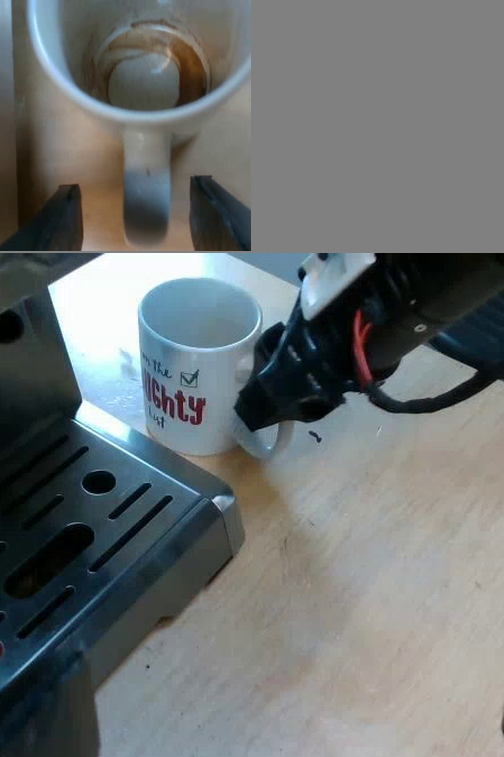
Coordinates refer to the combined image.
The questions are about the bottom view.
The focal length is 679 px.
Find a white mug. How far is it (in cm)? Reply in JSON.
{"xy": [192, 360], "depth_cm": 42.3}
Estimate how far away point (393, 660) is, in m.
0.407
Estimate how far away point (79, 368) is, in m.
0.537
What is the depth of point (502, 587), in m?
0.451
